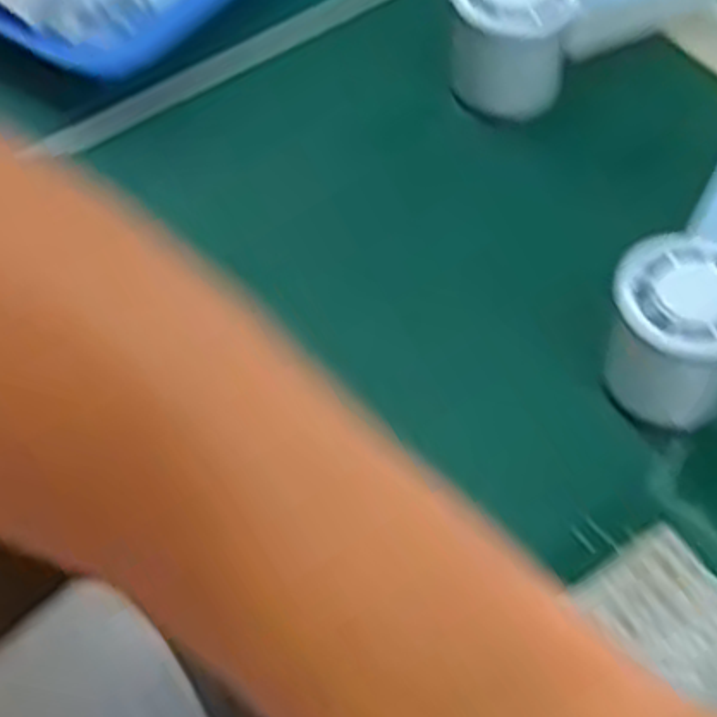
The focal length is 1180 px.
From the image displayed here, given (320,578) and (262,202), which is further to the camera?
(262,202)

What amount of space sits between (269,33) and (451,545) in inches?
17.81

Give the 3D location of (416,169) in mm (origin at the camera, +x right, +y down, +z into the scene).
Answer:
(29, -94, 590)

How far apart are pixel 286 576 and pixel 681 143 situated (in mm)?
386

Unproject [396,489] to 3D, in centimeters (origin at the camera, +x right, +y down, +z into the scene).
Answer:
(0.7, 2.5, 22.8)

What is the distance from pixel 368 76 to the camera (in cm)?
61.8

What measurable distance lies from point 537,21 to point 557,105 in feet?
0.19

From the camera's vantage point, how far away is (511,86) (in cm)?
57.6

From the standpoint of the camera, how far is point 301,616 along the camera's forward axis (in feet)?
0.74

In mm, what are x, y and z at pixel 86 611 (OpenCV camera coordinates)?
(-131, 123, 586)

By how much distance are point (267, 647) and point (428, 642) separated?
0.115 feet

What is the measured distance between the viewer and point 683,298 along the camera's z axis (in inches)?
17.57

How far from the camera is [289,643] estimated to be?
22.7 cm

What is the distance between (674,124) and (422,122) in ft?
0.42

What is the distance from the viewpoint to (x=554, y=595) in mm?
214

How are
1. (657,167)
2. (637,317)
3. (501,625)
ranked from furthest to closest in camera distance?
1. (657,167)
2. (637,317)
3. (501,625)

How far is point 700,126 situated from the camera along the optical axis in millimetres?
546

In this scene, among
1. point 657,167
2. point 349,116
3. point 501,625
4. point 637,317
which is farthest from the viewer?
point 349,116

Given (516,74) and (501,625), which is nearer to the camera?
(501,625)

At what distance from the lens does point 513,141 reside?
0.59 m

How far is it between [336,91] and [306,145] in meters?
0.04

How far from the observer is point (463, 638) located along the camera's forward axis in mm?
210

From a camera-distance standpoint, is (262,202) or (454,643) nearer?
(454,643)
